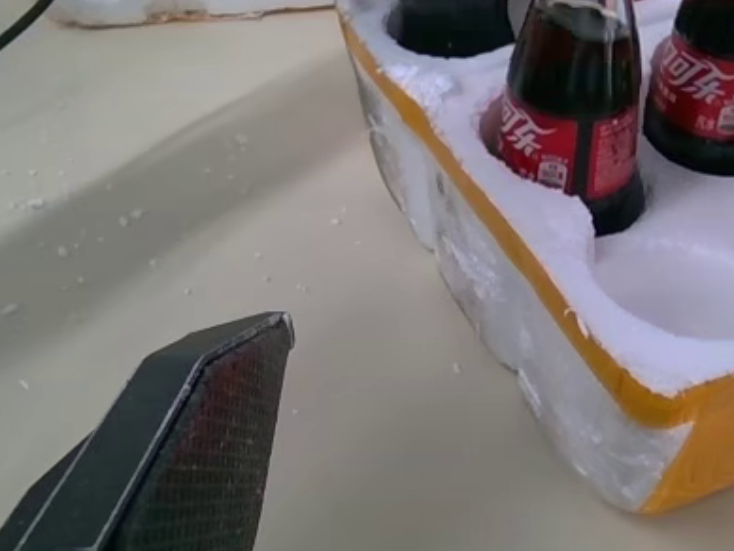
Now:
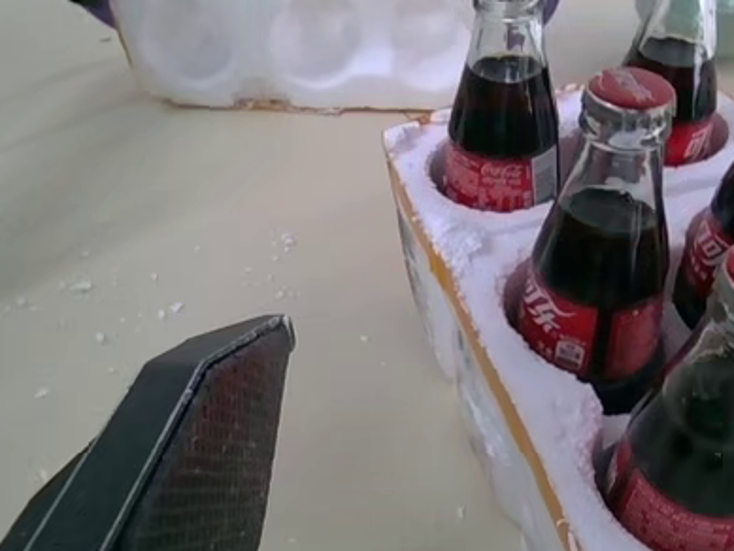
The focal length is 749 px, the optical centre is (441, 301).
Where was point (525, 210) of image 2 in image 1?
[489, 53]
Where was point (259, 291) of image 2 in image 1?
[220, 190]
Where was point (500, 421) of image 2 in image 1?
[491, 249]
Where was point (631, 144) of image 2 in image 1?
out of view
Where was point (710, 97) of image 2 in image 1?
out of view
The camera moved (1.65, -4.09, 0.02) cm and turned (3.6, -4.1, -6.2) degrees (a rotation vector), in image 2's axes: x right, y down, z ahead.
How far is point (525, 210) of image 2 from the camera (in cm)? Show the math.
Same point in image 1: (489, 53)
Lens distortion: small
Without the rotation = (489, 53) rotated by (-3.6, 4.1, 6.2) degrees = (566, 112)
Shift in y = 112 − 210 = -98 px
Pixels from centre = 112 − 301 = -189 px
Depth = (focal length × move down − pixels from centre × move ahead) / shift = (749 × (-4.09) − (-189) × 0.02) / (-98) = (-3063.41 − (-3.78)) / (-98) = -3059.63 / (-98) = 31.2 cm
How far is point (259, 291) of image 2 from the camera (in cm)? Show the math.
Same point in image 1: (220, 190)
Lens distortion: small
Without the rotation = (220, 190) rotated by (-3.6, 4.1, 6.2) degrees = (289, 219)
Shift in y = 219 − 291 = -72 px
Pixels from centre = 219 − 301 = -82 px
Depth = (focal length × move down − pixels from centre × move ahead) / shift = (749 × (-4.09) − (-82) × 0.02) / (-72) = (-3063.41 − (-1.64)) / (-72) = -3061.77 / (-72) = 42.5 cm
